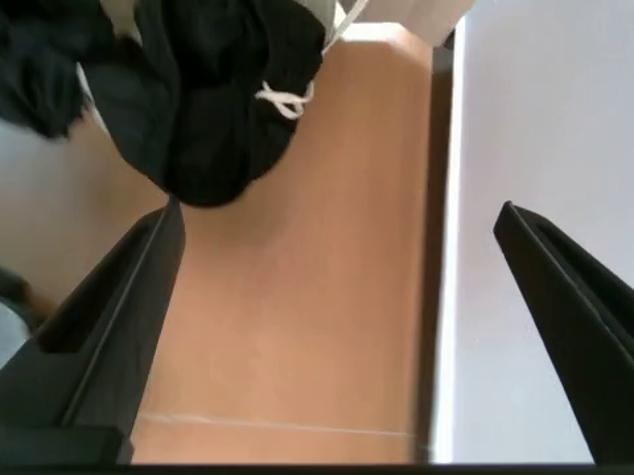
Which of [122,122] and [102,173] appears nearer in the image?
[122,122]

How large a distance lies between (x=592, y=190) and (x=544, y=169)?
83 mm

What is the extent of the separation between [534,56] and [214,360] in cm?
65.9

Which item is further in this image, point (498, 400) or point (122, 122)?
point (498, 400)

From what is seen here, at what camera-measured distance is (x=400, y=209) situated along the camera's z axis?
0.823 meters

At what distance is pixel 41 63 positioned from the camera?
1.335 ft

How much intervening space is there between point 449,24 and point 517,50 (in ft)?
0.754

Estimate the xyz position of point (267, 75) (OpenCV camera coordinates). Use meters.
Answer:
(-0.046, -0.150, 0.395)

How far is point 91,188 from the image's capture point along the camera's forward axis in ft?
2.331

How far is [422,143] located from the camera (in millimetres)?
861

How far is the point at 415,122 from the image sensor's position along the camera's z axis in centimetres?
86.8

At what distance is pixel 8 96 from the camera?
0.436 metres

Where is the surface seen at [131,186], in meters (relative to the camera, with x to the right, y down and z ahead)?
(-0.318, -0.087, 0.726)

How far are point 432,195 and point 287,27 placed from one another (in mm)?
529

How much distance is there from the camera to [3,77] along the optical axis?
0.412 meters

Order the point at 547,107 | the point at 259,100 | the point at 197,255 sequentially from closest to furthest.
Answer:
1. the point at 259,100
2. the point at 547,107
3. the point at 197,255

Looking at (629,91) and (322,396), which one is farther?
(322,396)

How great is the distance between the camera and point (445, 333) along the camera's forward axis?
70.6cm

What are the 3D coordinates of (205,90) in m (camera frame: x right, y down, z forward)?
(-0.110, -0.145, 0.419)

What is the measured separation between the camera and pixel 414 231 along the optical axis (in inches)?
32.25

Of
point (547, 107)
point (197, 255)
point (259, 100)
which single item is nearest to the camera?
point (259, 100)

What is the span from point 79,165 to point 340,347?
1.781 feet

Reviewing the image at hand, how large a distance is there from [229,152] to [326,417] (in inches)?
19.41
